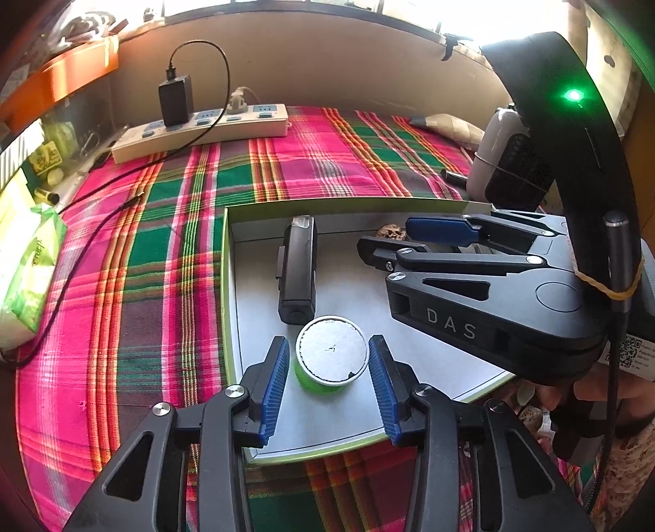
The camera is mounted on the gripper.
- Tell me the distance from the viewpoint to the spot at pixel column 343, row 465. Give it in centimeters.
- 10.5 cm
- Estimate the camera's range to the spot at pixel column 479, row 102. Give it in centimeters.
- 42.7 cm
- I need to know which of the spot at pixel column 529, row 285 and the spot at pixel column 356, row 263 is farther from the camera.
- the spot at pixel column 356, row 263
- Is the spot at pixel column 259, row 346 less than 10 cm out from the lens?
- nope
